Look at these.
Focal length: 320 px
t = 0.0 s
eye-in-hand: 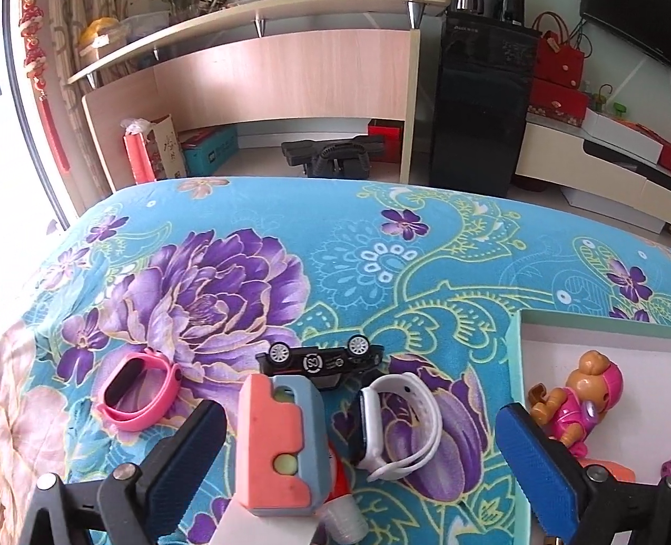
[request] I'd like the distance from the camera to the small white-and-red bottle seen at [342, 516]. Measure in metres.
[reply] ~0.118 m
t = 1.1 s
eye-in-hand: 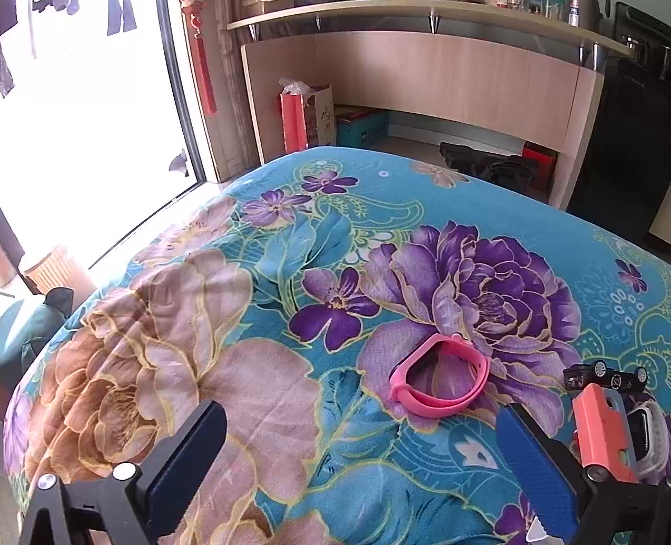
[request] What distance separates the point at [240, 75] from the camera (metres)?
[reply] ~1.157 m
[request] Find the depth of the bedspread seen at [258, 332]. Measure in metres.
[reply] ~0.226 m
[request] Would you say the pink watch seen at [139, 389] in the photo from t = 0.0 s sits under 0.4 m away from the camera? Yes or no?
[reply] Yes
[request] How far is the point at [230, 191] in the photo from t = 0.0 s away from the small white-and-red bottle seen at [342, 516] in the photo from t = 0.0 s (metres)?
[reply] ~0.350 m
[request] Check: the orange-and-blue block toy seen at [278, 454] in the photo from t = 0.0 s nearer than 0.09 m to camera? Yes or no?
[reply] No
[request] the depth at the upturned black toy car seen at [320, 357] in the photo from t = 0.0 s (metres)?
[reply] ~0.170 m
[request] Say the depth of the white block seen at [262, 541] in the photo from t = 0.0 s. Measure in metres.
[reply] ~0.101 m
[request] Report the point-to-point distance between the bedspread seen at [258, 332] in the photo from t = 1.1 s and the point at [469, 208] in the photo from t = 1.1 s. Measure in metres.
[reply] ~0.255 m
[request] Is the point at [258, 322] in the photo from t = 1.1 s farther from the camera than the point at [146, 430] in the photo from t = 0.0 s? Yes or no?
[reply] Yes
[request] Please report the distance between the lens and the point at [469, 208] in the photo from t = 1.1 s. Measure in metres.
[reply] ~0.330 m
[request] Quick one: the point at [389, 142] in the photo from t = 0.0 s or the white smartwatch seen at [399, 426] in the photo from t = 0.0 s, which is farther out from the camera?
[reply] The point at [389, 142] in the photo from t = 0.0 s
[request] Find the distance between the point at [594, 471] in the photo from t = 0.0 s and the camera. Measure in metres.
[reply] ~0.052 m
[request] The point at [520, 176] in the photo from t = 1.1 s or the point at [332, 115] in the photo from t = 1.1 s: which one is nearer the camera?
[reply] The point at [520, 176] in the photo from t = 1.1 s
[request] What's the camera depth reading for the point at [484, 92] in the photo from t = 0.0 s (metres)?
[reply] ~0.904 m
